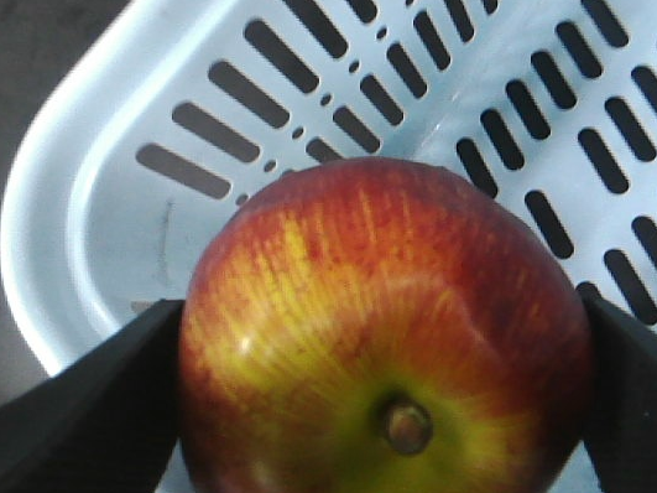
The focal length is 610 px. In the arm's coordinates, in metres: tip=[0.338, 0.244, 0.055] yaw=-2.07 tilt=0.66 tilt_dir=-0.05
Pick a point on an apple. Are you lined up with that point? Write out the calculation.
Apple: at (384, 336)
Spot straight below the gripper: (381, 355)
Gap right in the image ≈ 0.011 m
Gap up in the image ≈ 0.004 m
Image right, in the arm's axes = (cos(yaw), sin(yaw)) = (cos(-2.07), sin(-2.07)) = (-0.479, -0.878)
Image up, in the arm's axes = (-sin(yaw), cos(yaw)) = (0.878, -0.479)
Move = gap right · image right + gap up · image up = 0.011 · (-0.479, -0.878) + 0.004 · (0.878, -0.479) = (-0.002, -0.012) m
New position = tip + move = (0.338, 0.244) + (-0.002, -0.012) = (0.336, 0.232) m
Length of the move = √((-0.002)² + (-0.012)²) = 0.012 m
Lined up (within 0.02 m)? 0.012 < 0.02, so yes
